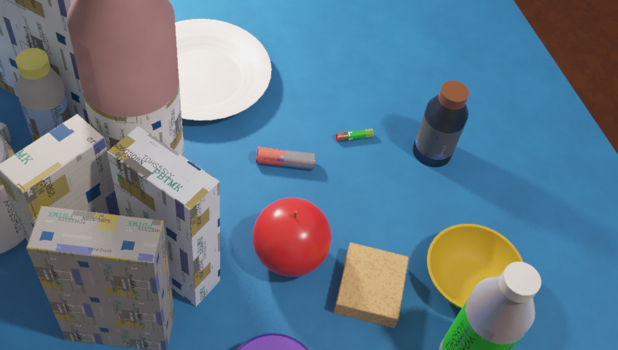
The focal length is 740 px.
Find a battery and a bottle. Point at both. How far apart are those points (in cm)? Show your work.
Battery: at (285, 158), depth ~ 81.5 cm
Bottle: at (496, 311), depth ~ 60.1 cm
Offset in the image plane ~ 22.1 cm
Depth offset = 81.5 - 60.1 = 21.4 cm
Distance = sqrt(offset in the image plane**2 + depth offset**2) = sqrt(22.1**2 + 21.4**2) = 30.8 cm
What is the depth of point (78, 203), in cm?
65.1
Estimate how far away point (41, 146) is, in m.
0.61
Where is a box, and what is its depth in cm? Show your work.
Position in the image: (105, 276)
Edge pixels: (36, 271), (170, 286)
Span in pixels = sqrt((170 - 36)**2 + (286 - 271)**2) = 135 px
Physical span ~ 11.5 cm
Distance from the camera = focal length * physical span / span in pixels = 740 * 11.5 / 135 = 63.0 cm
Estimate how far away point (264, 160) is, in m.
0.82
